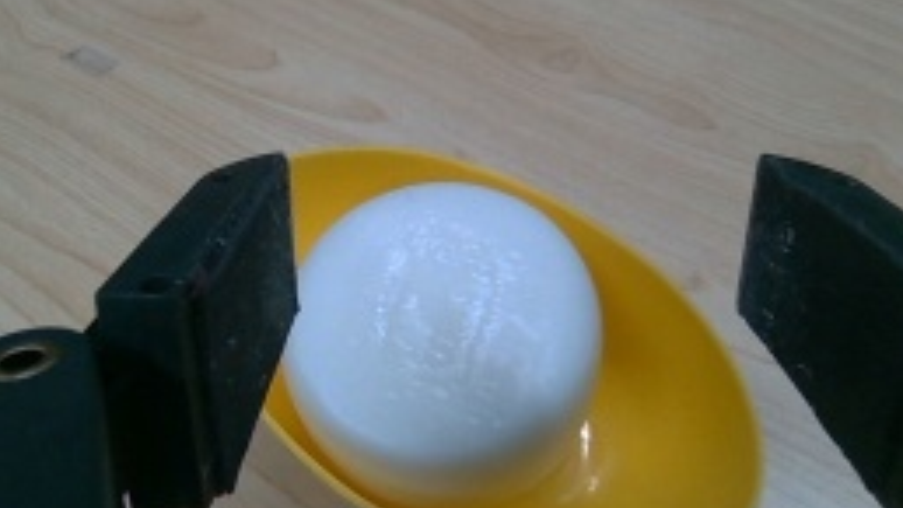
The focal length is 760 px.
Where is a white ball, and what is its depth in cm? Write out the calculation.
Location: (446, 341)
Endpoints: (415, 504), (473, 187)
Apparent span = √((473 - 415)² + (504 - 187)²) = 322 px
Actual span ≈ 6.4 cm
Distance from the camera = focal length × actual span / apparent span = 760 × 6.4 / 322 = 15.1 cm
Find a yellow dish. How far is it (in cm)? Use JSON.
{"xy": [645, 502], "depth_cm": 14.5}
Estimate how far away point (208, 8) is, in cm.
30.0
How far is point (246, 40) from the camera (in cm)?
28.9
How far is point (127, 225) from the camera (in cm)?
23.9
